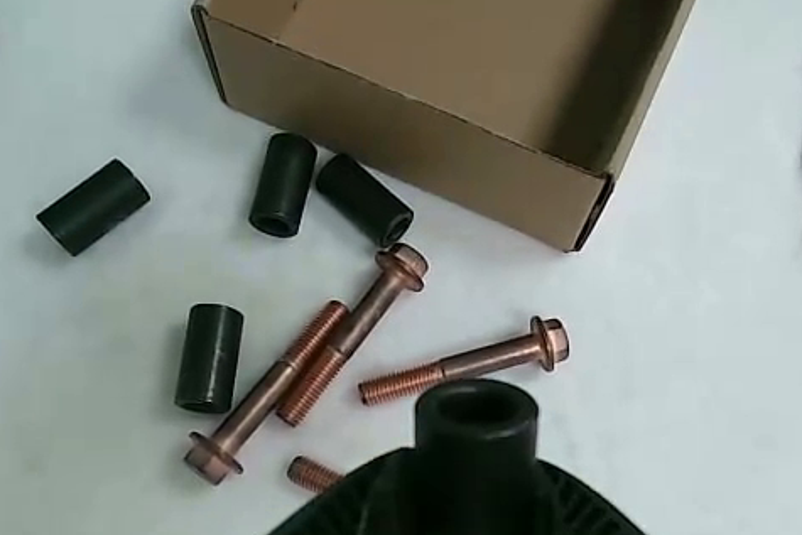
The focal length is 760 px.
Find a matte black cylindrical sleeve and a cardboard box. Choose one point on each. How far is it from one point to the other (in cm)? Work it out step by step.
Matte black cylindrical sleeve: pixel (81, 216), depth ~ 25.8 cm
Cardboard box: pixel (493, 86), depth ~ 30.8 cm
Gap across the image ~ 15.3 cm
Depth gap = 30.8 - 25.8 = 5.0 cm
Straight-line distance = sqrt(gap across the image**2 + depth gap**2) = sqrt(15.3**2 + 5.0**2) = 16.1 cm
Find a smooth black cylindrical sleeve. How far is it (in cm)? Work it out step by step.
Pixel: (213, 335)
Edges: (201, 413), (217, 304)
Span in pixels = sqrt((217 - 201)**2 + (413 - 304)**2) = 110 px
Physical span ~ 3.6 cm
Depth = focal length * physical span / span in pixels = 760 * 3.6 / 110 = 24.9 cm
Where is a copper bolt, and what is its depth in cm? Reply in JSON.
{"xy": [208, 458], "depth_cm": 23.8}
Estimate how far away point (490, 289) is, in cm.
28.4
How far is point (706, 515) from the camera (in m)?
0.267
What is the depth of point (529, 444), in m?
0.132
